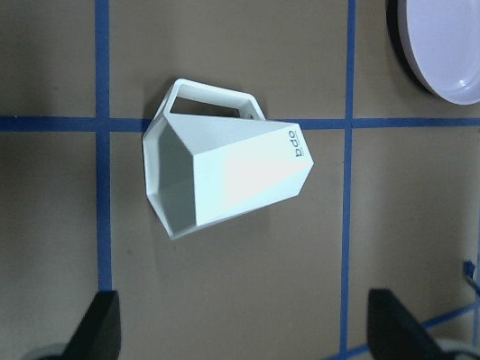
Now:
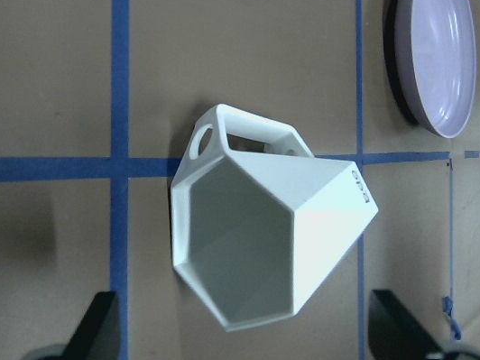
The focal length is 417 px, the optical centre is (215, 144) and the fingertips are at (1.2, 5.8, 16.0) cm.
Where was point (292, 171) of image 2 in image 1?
[216, 129]
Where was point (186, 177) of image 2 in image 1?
[148, 132]
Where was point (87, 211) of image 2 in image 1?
[79, 154]
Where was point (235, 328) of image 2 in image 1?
[174, 237]
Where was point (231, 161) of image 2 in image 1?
[167, 121]
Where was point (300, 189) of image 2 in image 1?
[212, 141]
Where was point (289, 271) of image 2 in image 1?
[193, 197]
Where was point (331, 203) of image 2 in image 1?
[246, 153]
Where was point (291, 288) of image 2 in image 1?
[195, 209]
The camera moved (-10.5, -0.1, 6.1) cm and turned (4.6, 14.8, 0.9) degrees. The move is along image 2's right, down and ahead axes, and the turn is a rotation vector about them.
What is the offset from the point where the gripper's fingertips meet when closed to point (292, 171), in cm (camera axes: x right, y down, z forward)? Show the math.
Match in image 1: (216, 129)
Lens distortion: small
Without the rotation = (216, 129) rotated by (-4.6, -14.8, -0.9) degrees = (106, 164)
Shift in x = 106 - 292 = -186 px
Pixels from centre = 106 - 215 = -109 px
Depth = (focal length × move right - pixels from centre × move ahead) / shift = (417 × (-10.5) - (-109) × 6.1) / (-186) = (-4378.5 - (-664.9)) / (-186) = -3713.6 / (-186) = 20.0 cm
Right of the camera = (x - centre x) × depth / focal length = (292 - 215) × 20.0 / 417 = 3.7 cm
Down from the camera = (y - centre y) × depth / focal length = (171 - 144) × 20.0 / 417 = 1.3 cm
From the fingertips = (right, down, depth) - fingertips = (3.7, 1.3, 20.0) - (1.2, 5.8, 16.0) = (2.5, -4.5, 4.0) cm
Would closing now pinch that exact spot? no
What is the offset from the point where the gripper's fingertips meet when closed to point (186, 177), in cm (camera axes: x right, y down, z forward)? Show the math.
Match in image 1: (148, 132)
Lens distortion: small
Without the rotation = (148, 132) rotated by (-4.6, -14.8, -0.9) degrees = (30, 168)
Shift in x = 30 - 186 = -156 px
Pixels from centre = 30 - 215 = -185 px
Depth = (focal length × move right - pixels from centre × move ahead) / shift = (417 × (-10.5) - (-185) × 6.1) / (-156) = (-4378.5 - (-1128.5)) / (-156) = -3250 / (-156) = 20.8 cm
Right of the camera = (x - centre x) × depth / focal length = (186 - 215) × 20.8 / 417 = -1.4 cm
Down from the camera = (y - centre y) × depth / focal length = (177 - 144) × 20.8 / 417 = 1.6 cm
From the fingertips = (right, down, depth) - fingertips = (-1.4, 1.6, 20.8) - (1.2, 5.8, 16.0) = (-2.6, -4.2, 4.8) cm
Would closing now pinch that exact spot? no
